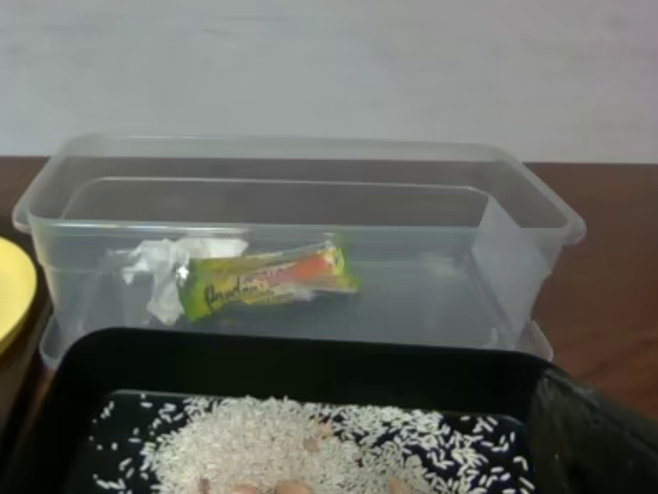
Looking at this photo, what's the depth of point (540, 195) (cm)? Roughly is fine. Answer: 35
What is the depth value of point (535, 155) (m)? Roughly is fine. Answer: 0.66
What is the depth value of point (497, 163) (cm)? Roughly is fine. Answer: 41
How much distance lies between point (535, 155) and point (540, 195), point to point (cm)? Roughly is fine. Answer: 34
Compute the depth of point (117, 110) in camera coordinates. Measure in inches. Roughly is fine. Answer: 22
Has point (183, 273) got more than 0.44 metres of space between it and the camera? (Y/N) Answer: N
